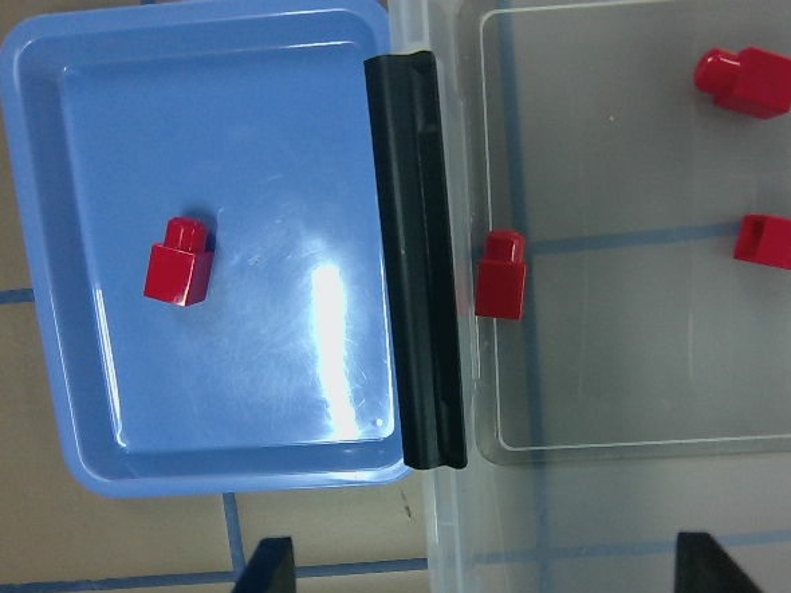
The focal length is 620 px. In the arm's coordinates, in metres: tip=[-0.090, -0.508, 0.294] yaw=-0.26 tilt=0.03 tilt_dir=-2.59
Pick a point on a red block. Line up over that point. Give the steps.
Red block: pixel (752, 81)
Where the gripper would land: (467, 421)
Error right in the picture ≈ 0.181 m
Error up in the picture ≈ 0.172 m
Picture right, in the arm's axes = (cos(yaw), sin(yaw)) = (cos(-0.26), sin(-0.26)) = (0.966, -0.257)
Picture up, in the arm's axes = (-sin(yaw), cos(yaw)) = (0.257, 0.966)
Move = error right · picture right + error up · picture up = 0.181 · (0.966, -0.257) + 0.172 · (0.257, 0.966) = (0.219, 0.120) m
New position = tip + move = (-0.090, -0.508) + (0.219, 0.120) = (0.129, -0.388) m
Distance to move = √(0.219² + 0.120²) = 0.250 m
Lined up before the move (within 0.02 m)? 0.250 ≥ 0.02, so no
